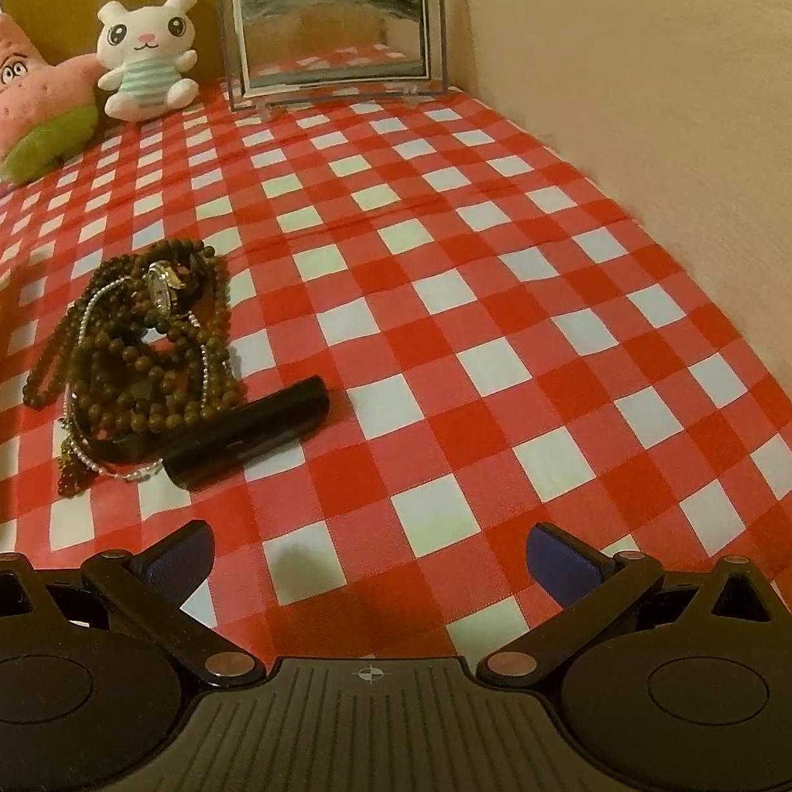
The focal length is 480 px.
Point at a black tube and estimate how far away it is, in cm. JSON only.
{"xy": [249, 432], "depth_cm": 19.9}
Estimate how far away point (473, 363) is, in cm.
22.3
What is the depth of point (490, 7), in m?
0.311
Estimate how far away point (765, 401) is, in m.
0.191
